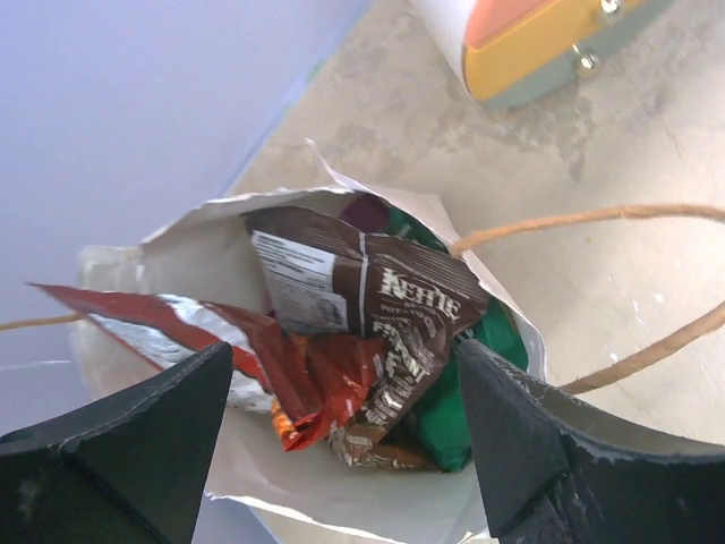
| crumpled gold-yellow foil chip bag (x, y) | not in view |
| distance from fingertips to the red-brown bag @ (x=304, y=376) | 11 centimeters |
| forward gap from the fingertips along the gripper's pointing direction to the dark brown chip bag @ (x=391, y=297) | 10 centimeters |
